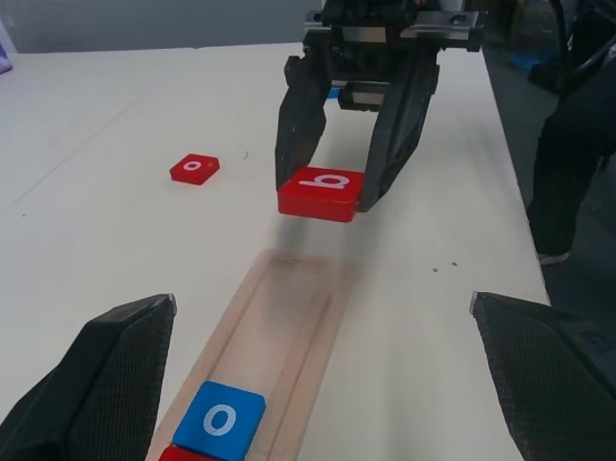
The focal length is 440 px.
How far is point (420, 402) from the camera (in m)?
0.204
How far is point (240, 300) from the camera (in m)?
0.262
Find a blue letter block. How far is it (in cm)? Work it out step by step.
Location: (218, 424)
Edge pixels: (206, 454), (233, 387)
Span in the image = √((233 - 206)² + (454 - 387)²) = 72 px
True span ≈ 3.3 cm
Distance = focal length × true span / span in the image = 440 × 3.3 / 72 = 20.2 cm
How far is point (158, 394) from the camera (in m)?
0.093
